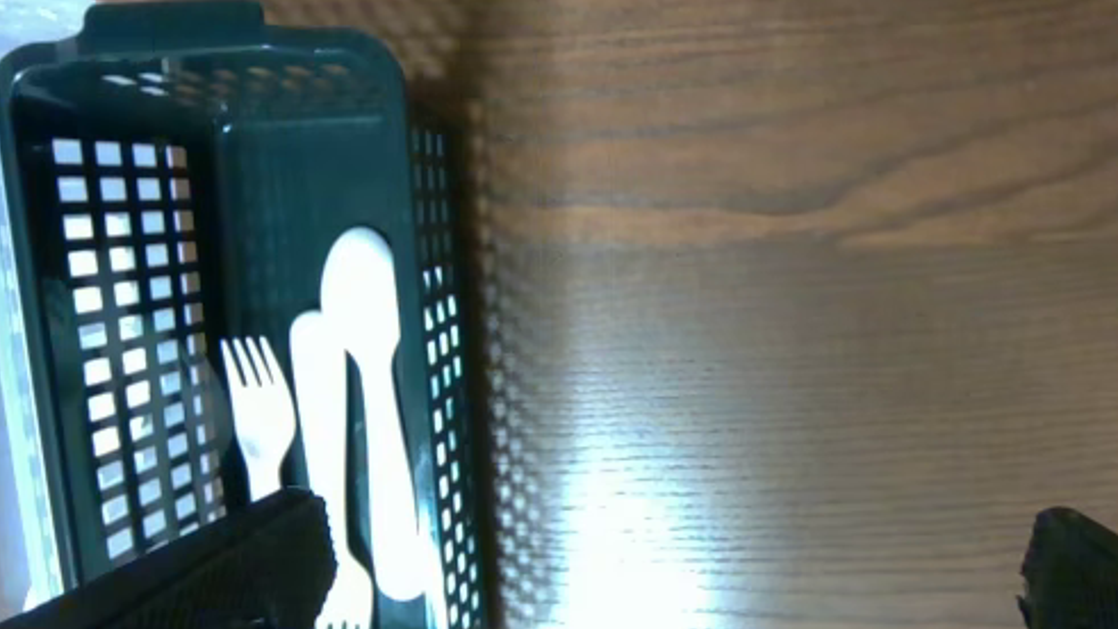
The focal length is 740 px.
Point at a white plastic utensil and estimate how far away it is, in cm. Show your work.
Location: (356, 286)
Edges: (352, 228), (388, 596)
Size in pixels = √((388 - 352)² + (596 - 228)²) = 370 px
True size ≈ 15.7 cm
Distance from the camera = focal length × true size / size in pixels = 740 × 15.7 / 370 = 31.4 cm
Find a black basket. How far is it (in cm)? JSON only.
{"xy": [210, 137], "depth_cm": 29.6}
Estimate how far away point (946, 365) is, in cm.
30.3
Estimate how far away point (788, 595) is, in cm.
31.9
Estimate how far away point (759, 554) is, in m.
0.32
